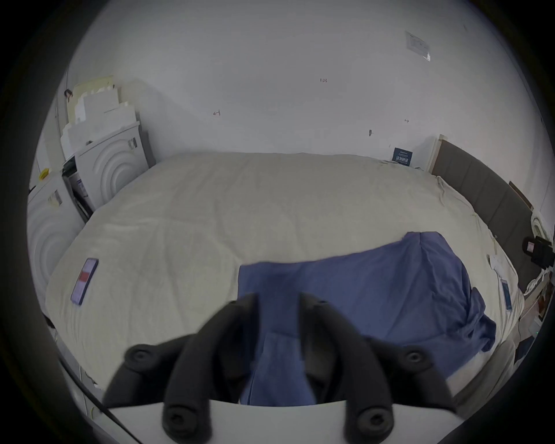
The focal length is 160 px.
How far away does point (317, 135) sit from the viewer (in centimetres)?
91.1

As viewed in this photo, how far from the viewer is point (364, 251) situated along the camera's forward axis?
360 mm

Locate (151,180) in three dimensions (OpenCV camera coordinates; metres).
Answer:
(-0.637, -0.214, 0.652)

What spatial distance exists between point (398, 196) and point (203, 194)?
76.7 centimetres

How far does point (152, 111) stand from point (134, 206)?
0.887m

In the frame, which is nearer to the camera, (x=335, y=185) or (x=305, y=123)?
(x=335, y=185)

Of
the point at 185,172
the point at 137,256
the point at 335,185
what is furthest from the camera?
the point at 185,172

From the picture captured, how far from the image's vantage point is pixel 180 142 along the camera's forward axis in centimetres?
96.0

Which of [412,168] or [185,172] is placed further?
[412,168]

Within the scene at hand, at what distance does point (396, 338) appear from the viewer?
0.198 m

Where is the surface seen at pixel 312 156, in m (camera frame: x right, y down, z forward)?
(0.195, -0.378, 0.875)

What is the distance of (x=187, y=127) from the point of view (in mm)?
891

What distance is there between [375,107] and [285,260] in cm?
106.9

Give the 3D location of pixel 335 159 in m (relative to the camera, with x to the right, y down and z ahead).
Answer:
(0.320, -0.352, 0.838)

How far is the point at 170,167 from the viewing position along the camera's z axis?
775 mm

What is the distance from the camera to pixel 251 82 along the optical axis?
2.354ft

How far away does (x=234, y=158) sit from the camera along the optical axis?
2.760 ft

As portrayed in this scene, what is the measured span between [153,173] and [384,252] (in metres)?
1.098

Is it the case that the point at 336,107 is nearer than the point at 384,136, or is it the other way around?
the point at 336,107

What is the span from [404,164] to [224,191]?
1242 mm

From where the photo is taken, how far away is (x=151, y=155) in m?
1.008

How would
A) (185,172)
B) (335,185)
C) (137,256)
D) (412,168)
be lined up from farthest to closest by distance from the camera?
(412,168) → (185,172) → (335,185) → (137,256)

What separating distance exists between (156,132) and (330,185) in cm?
127.7
